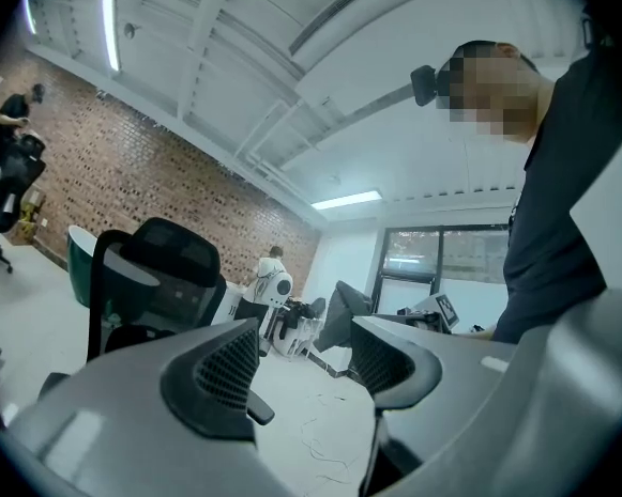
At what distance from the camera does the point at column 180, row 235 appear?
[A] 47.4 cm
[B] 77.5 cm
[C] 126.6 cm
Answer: A
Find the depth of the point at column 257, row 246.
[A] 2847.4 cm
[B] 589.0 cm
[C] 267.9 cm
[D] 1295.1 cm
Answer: C
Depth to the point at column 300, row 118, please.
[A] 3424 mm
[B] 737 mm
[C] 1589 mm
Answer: C
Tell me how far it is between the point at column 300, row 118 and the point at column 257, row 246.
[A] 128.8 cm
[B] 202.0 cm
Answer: B
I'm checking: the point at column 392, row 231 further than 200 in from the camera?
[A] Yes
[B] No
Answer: B
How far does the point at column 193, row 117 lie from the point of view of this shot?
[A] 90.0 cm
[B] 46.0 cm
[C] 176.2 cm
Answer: C
